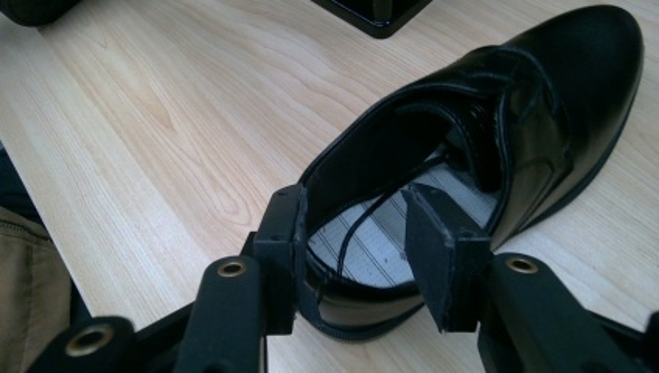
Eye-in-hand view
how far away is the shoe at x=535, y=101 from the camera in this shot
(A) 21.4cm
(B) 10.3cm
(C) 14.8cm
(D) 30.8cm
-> (C)
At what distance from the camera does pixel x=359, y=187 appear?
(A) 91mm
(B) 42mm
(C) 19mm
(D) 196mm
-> (D)
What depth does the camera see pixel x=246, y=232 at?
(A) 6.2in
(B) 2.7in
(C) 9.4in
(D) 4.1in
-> (C)
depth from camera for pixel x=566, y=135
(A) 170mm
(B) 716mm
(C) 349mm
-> (A)
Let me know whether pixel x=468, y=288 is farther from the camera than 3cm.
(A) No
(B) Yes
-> (B)
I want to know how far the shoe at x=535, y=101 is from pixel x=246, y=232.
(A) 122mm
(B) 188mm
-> (B)
